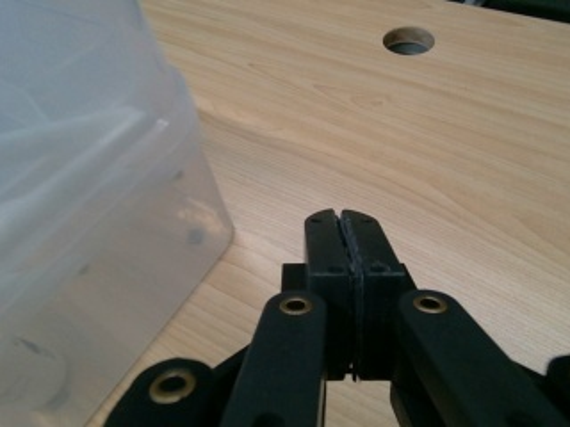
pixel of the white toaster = white toaster not visible
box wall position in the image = (x=54, y=223)
